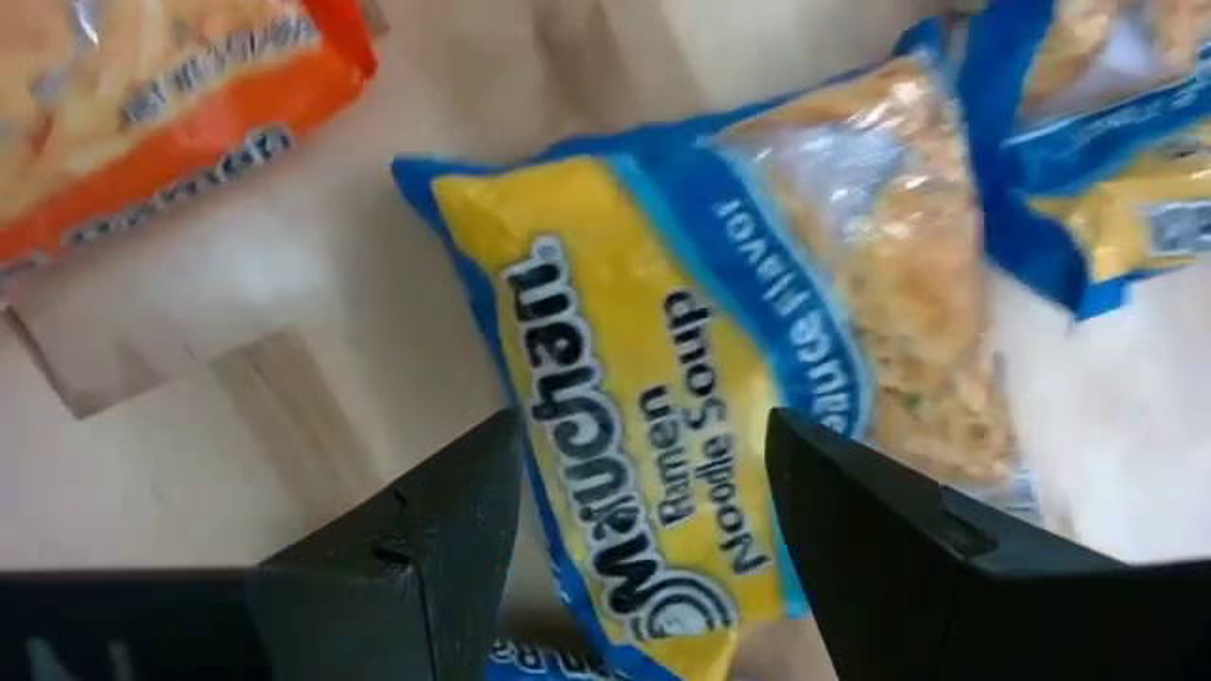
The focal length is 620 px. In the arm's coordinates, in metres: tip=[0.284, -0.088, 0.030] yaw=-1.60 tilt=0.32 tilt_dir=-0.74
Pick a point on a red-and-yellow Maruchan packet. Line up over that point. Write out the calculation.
Red-and-yellow Maruchan packet: at (161, 91)
Going straight down, the gripper lands at: (649, 432)
Offset right in the image ≈ -0.077 m
Offset up in the image ≈ 0.057 m
Image right, in the arm's axes = (cos(yaw), sin(yaw)) = (cos(-1.60), sin(-1.60)) = (-0.029, -1.000)
Image up, in the arm's axes = (-sin(yaw), cos(yaw)) = (1.000, -0.029)
Move = offset right * image right + offset up * image up = -0.077 * (-0.029, -1.000) + 0.057 * (1.000, -0.029) = (0.059, 0.075) m
New position = tip + move = (0.284, -0.088) + (0.059, 0.075) = (0.343, -0.013) m
Distance to move = sqrt(0.059^2 + 0.075^2) = 0.095 m
Lined up already (within 0.02 m)? 0.095 >= 0.02, so no
